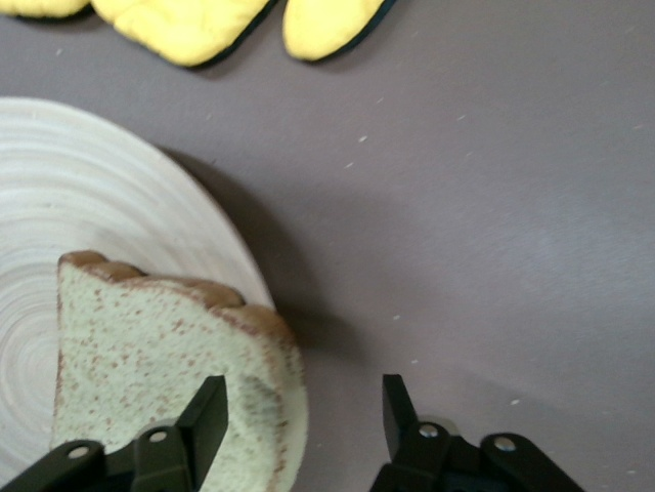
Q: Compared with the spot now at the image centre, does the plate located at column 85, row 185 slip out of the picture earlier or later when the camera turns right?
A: earlier
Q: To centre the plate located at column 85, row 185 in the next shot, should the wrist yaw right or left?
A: left
